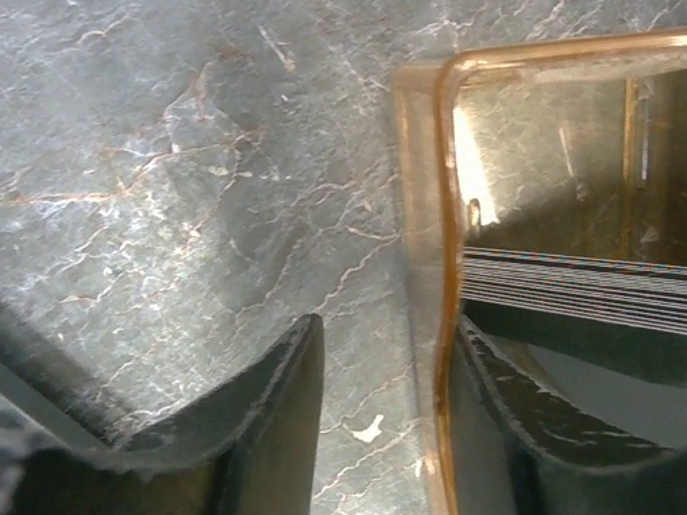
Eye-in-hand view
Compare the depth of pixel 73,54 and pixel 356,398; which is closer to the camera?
pixel 73,54
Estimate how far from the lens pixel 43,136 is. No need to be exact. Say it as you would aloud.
six inches
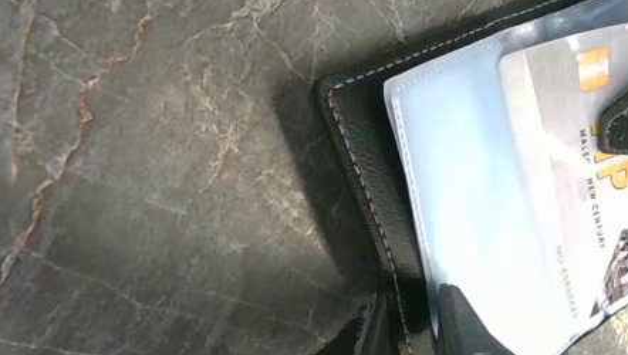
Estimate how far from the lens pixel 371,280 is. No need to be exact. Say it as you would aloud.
six inches
